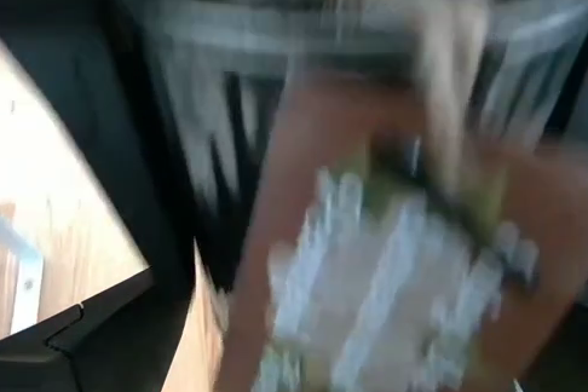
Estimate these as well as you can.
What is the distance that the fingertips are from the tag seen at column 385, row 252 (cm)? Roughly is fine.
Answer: 5
